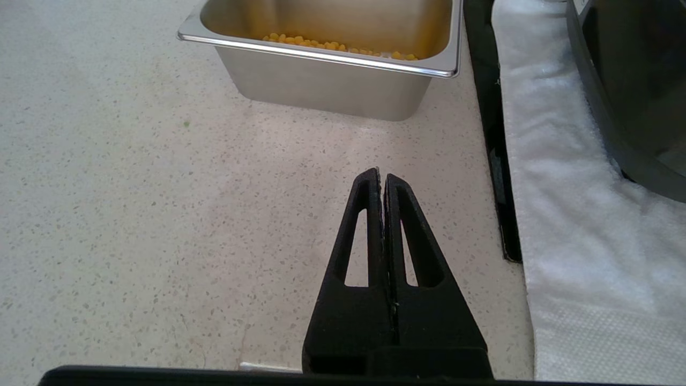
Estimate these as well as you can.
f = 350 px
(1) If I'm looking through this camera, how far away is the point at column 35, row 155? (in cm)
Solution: About 35.6 cm
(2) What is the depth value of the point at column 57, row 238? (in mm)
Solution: About 309 mm
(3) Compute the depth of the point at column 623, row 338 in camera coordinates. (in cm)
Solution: About 26.4 cm
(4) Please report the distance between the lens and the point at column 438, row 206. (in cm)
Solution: About 33.4 cm
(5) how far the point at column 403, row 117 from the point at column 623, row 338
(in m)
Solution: About 0.273 m
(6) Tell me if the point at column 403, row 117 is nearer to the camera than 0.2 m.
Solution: No
